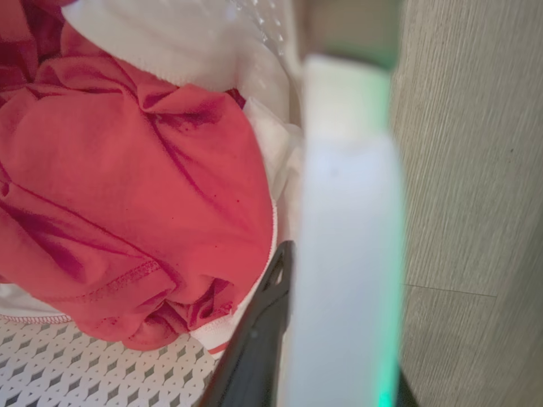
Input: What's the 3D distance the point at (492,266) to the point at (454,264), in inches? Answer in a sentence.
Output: I'd say 1.5in.
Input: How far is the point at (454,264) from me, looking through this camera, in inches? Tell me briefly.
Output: 10.8in from the camera.
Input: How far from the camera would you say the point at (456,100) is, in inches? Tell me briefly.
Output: Close to 9.0in.
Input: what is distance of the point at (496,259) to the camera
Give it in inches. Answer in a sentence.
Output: Its depth is about 10.2in.
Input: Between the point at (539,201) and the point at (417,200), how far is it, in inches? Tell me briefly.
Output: approx 4.4in
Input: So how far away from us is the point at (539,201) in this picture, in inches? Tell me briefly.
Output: About 9.2in.
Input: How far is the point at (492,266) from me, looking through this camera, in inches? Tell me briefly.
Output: Around 10.4in.
